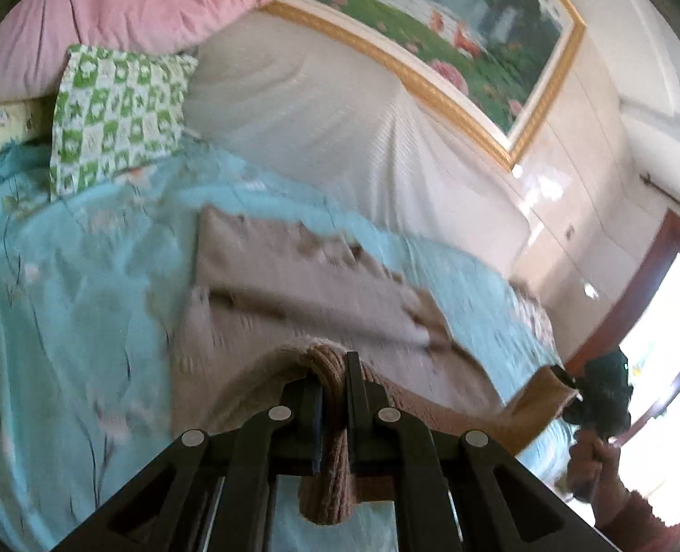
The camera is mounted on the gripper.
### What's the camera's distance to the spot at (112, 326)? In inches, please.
The depth is 7.2 in.

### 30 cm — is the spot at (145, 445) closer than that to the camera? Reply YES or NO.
YES.

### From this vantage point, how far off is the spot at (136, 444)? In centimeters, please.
It's about 13.1 cm away.

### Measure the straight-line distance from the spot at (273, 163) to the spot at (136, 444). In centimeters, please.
Estimated: 64.0 cm.

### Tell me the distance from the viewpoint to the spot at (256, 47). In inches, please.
Depth: 17.9 in.

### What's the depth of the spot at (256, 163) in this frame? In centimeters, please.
Estimated at 62.6 cm.

